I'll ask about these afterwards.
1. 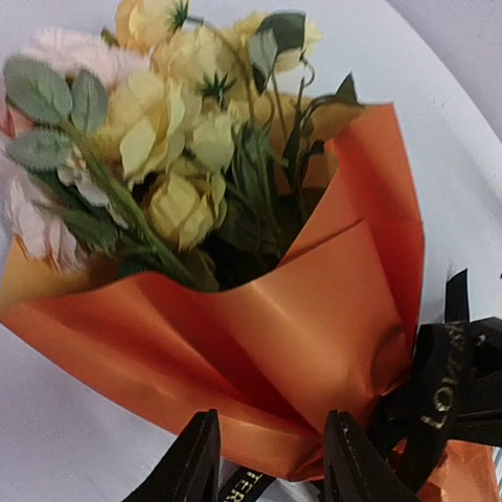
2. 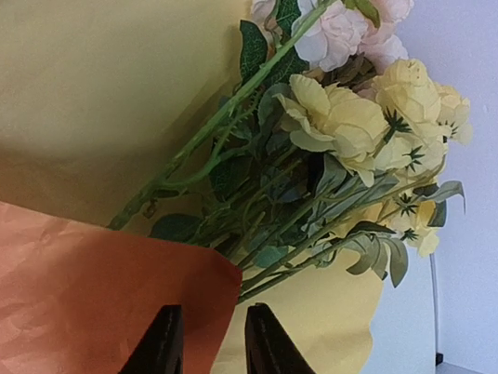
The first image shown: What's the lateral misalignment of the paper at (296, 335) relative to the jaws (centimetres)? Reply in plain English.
Close to 0.7 cm right.
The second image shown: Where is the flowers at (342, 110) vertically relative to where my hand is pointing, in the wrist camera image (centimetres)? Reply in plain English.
Estimate: 4.0 cm up.
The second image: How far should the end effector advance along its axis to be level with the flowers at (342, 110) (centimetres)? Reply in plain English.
I'd say 9.0 cm.
